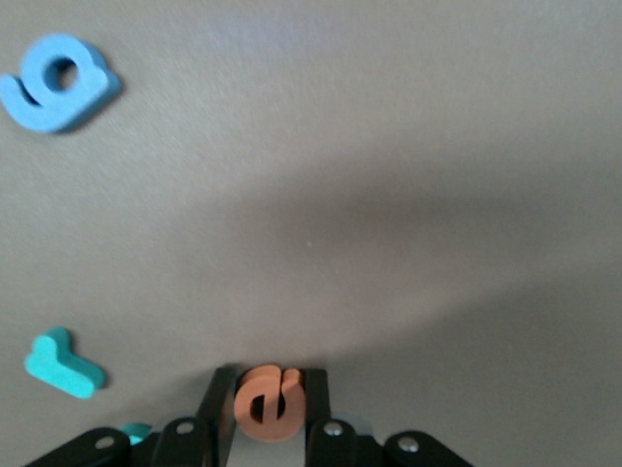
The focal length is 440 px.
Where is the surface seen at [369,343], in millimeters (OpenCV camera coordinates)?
(21, 39, 157)

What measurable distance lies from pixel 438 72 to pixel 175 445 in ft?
0.441

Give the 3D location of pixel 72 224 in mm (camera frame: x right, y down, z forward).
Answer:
(-83, -3, 151)

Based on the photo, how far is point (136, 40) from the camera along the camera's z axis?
143mm

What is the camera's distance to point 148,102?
145mm

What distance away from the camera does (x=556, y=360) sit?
0.157 metres

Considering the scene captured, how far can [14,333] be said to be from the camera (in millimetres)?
157

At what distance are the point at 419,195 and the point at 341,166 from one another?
28 millimetres

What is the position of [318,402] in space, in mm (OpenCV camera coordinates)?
(2, 52, 134)

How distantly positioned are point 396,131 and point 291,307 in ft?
0.229

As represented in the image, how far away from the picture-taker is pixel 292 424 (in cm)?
14.7

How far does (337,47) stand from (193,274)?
0.090 m

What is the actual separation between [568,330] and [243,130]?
0.133 m

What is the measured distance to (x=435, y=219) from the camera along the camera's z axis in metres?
0.151

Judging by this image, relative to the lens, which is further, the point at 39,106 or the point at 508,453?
the point at 508,453

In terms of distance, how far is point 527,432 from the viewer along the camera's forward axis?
0.530 ft

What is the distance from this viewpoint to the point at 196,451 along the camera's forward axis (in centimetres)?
10.8

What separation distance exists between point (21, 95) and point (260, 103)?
7.5 cm

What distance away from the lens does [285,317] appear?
15.6 centimetres
